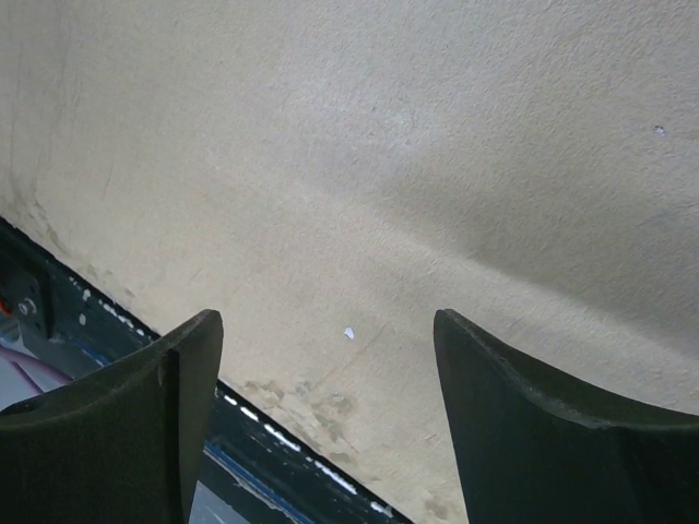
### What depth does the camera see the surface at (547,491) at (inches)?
Roughly 2.9 inches.

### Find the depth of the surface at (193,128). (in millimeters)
Somewhere near 209 millimeters.

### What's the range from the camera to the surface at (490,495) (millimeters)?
98 millimeters, roughly.

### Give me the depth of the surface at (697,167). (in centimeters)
Maybe 12.8 centimeters.

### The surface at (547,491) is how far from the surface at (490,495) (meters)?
roughly 0.029 meters

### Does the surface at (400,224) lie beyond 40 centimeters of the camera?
No.

